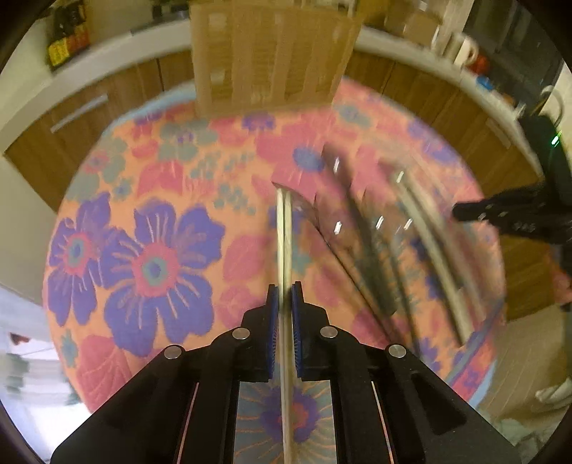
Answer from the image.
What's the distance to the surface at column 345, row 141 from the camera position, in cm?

It's 23.5 cm away.

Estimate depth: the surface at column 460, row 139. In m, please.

Somewhere near 0.665 m.

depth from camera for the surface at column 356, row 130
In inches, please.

I'd estimate 9.9 in.

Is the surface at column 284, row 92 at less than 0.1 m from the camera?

Nope.

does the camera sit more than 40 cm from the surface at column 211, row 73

Nope.

